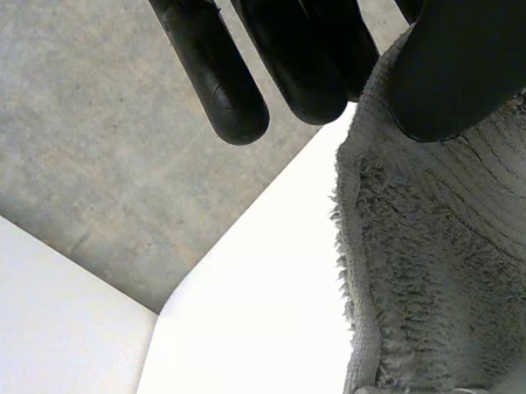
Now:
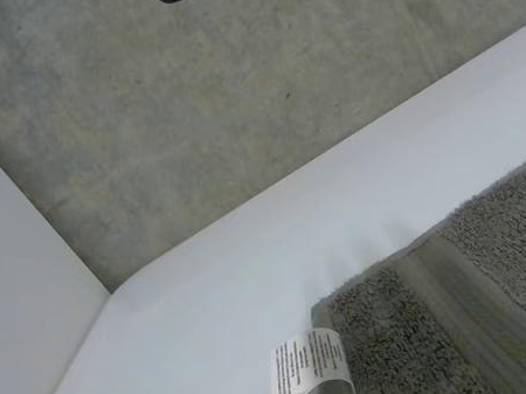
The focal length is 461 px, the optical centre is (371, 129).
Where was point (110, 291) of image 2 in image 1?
[157, 312]
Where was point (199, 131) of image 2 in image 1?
[196, 133]
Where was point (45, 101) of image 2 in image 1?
[32, 143]
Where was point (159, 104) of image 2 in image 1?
[148, 116]
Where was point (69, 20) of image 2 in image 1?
[30, 54]
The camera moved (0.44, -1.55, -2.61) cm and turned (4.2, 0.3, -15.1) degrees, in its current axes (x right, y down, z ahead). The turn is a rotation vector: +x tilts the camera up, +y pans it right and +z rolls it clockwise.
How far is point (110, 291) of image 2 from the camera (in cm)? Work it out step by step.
In image 1: (157, 312)
Lens distortion: small
With the camera's turn undone = (157, 312) rotated by (-4.2, -0.3, 15.1) degrees = (102, 287)
Parallax in x = 102 − 110 = -8 px, too small to triangulate
Estimated depth ≈ 64.7 cm
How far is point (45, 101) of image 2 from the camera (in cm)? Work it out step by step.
In image 1: (32, 143)
Lens distortion: small
With the camera's turn undone = (32, 143) rotated by (-4.2, -0.3, 15.1) degrees = (33, 87)
Parallax in y = 87 − 101 = -14 px
Pixels from centre = 87 − 129 = -42 px
Depth = (focal length × move down − pixels from centre × move ahead) / parallax = (461 × (-1.55) − (-42) × (-2.61)) / (-14) = (-714.55 − 109.62) / (-14) = -824.17 / (-14) = 58.9 cm
